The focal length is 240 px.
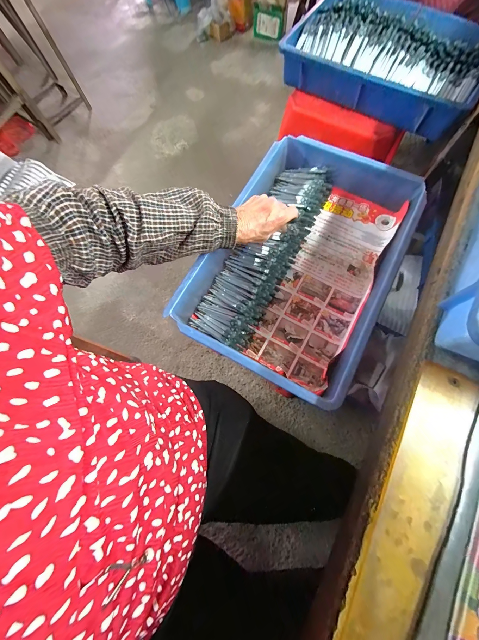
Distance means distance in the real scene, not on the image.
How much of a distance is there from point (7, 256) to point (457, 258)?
1.452 feet

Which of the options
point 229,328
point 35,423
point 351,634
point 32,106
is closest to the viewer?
point 35,423

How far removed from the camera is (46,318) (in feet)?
0.647

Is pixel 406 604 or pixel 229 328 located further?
pixel 229 328

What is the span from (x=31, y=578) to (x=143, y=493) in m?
0.086

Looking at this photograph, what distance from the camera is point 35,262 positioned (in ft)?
0.670

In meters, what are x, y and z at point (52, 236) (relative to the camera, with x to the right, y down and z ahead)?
(-0.188, -0.084, 0.242)

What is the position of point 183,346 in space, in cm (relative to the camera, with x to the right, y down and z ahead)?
(-21.9, 10.3, 94.0)

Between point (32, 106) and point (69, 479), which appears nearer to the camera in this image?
point (69, 479)

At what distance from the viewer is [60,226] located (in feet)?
0.821

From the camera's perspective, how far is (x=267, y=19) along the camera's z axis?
4.336 feet

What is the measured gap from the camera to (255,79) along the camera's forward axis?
50.96 inches

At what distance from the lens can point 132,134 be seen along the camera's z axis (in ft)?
4.252

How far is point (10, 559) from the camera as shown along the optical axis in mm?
138

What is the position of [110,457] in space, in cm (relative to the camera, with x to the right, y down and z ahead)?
(-10.8, 11.5, 20.2)

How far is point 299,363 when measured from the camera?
0.415m

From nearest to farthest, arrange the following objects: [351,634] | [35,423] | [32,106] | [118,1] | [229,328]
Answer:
1. [35,423]
2. [351,634]
3. [229,328]
4. [32,106]
5. [118,1]

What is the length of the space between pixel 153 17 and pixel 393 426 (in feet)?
8.395

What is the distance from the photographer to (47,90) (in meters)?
1.338

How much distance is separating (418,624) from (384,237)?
511 millimetres

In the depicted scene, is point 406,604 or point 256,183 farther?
point 256,183

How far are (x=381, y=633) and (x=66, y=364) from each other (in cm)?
33.3

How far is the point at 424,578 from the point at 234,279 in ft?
1.338
